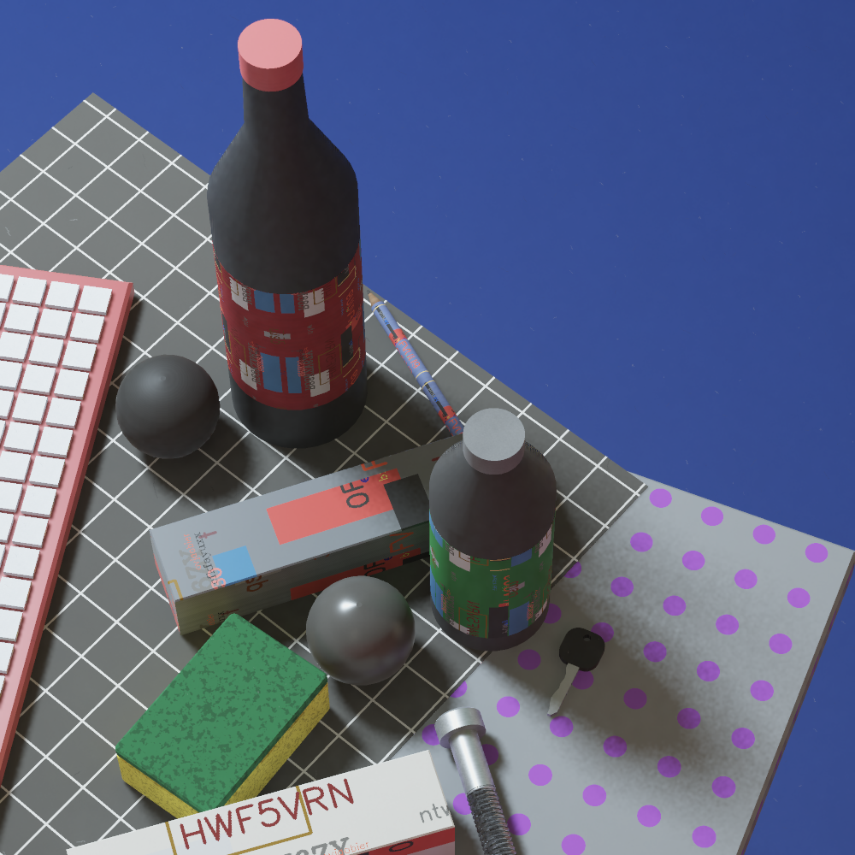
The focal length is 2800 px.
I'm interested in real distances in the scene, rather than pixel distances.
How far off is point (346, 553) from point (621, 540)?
15.3cm

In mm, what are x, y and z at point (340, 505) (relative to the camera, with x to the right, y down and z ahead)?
(-46, 41, 1479)

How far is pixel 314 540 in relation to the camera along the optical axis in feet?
4.817

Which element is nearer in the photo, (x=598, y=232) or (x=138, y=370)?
(x=138, y=370)

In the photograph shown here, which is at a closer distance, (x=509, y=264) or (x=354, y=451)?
(x=354, y=451)

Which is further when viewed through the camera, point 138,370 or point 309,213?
point 138,370

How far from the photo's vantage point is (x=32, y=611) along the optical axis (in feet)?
4.839

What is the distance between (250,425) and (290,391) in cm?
5.8

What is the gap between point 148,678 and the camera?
4.821ft

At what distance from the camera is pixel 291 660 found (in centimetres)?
143.2

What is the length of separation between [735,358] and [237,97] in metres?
0.519

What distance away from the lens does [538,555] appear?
140.8 cm

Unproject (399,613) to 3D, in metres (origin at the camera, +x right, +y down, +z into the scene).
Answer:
(-0.014, 0.095, 1.434)

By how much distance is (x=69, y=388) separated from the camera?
1.545m

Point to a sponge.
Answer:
(223,722)

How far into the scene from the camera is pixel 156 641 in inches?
58.30

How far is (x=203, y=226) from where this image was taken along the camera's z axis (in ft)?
5.326

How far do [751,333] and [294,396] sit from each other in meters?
0.962

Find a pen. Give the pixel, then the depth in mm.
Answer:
(415, 366), 1561 mm
